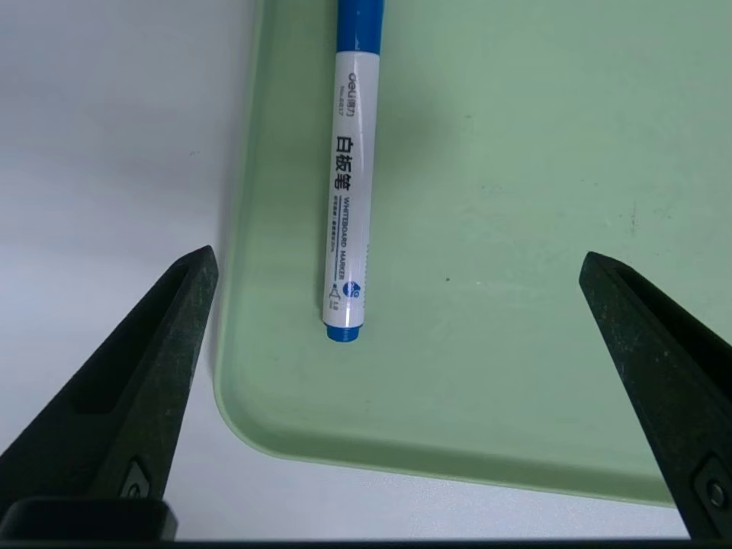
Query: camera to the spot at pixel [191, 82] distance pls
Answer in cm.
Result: 18.2
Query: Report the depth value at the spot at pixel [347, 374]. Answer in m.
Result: 0.213
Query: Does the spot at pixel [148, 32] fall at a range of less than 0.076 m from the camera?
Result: nope
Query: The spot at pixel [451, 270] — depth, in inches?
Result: 8.0
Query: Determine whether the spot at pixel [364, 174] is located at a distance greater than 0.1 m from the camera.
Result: yep
